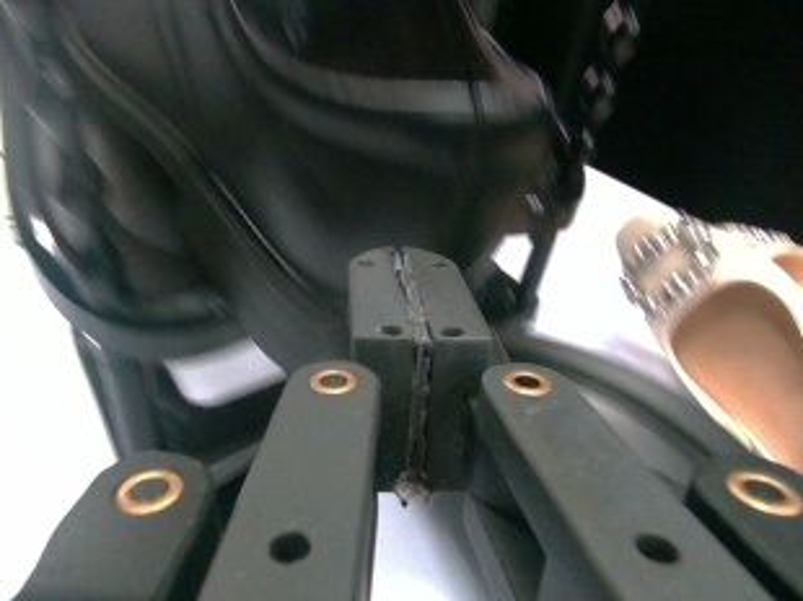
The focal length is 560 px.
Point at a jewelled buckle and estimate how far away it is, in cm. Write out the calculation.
Pixel: (685, 237)
Opposite edges: (628, 299), (707, 228)
Size in the image = sqrt((707 - 628)^2 + (299 - 228)^2) = 106 px
Actual size ≈ 5.7 cm
Depth = focal length * actual size / size in the image = 560 * 5.7 / 106 = 30.1 cm
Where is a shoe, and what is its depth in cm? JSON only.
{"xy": [736, 327], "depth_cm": 31.2}
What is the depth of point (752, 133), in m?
0.91
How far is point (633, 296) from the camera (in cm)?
33.5
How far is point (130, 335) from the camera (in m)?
0.19
